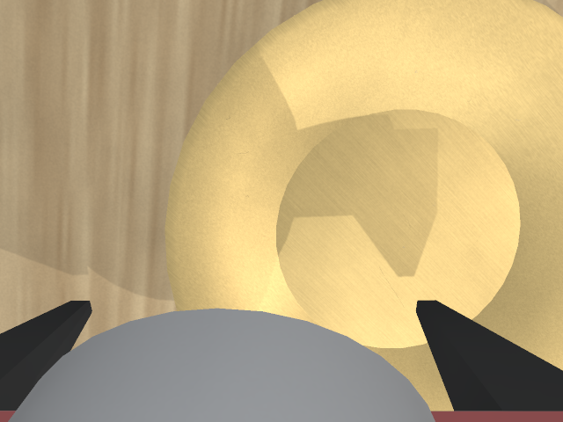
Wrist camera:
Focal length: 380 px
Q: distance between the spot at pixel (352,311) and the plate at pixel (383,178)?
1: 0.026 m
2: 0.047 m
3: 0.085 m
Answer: 2
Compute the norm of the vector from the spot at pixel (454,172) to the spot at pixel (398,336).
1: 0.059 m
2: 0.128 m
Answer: 1
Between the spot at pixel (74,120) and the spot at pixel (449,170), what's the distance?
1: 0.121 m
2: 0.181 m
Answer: 1
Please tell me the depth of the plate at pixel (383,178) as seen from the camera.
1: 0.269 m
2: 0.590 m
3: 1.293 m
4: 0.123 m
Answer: 4
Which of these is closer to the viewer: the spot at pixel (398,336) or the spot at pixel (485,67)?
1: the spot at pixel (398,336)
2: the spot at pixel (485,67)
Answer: 2
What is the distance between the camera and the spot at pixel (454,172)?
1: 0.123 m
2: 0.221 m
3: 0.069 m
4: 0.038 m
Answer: 1
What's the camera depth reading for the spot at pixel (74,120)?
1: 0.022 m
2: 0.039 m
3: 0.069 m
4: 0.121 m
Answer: 4
